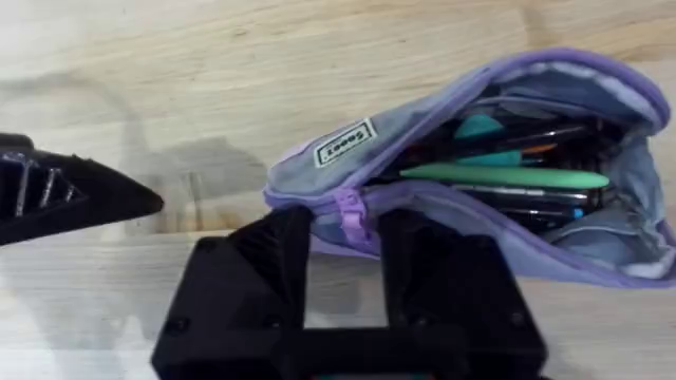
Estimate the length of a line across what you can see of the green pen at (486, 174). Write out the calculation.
Real size ≈ 11.2 cm
Edge pixels: (401, 171), (607, 180)
Size in the image = √((607 - 401)² + (180 - 171)²) = 206 px
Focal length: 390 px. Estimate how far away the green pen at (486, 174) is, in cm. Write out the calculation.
Depth = focal length · real size / size in the image = 390 · 11.2 / 206 = 21.2 cm
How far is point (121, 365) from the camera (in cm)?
30.8
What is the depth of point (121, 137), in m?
0.308
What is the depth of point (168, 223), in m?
0.300
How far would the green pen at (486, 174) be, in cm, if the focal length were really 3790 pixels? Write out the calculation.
Depth = focal length · real size / size in the image = 3790 · 11.2 / 206 = 206.1 cm
